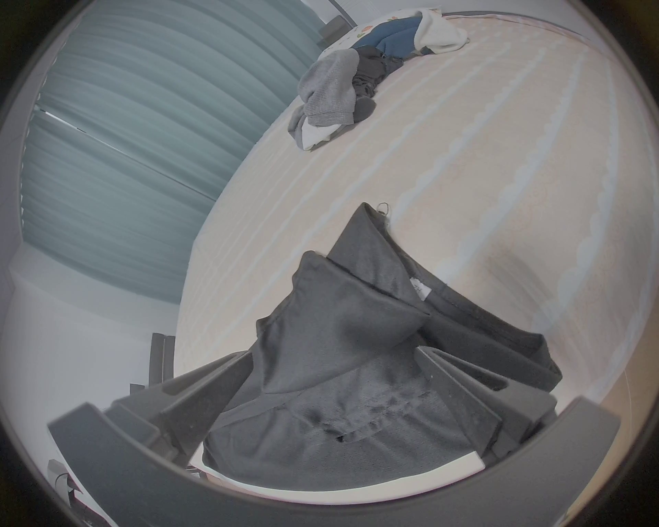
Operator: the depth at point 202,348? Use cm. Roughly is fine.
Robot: 40 cm.
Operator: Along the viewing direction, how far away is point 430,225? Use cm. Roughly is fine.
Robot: 14 cm.
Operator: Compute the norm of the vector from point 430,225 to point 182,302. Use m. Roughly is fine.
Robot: 1.17 m.
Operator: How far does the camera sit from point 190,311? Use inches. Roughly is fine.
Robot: 24 in.
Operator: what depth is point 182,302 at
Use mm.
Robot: 823 mm.
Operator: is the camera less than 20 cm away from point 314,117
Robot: No.
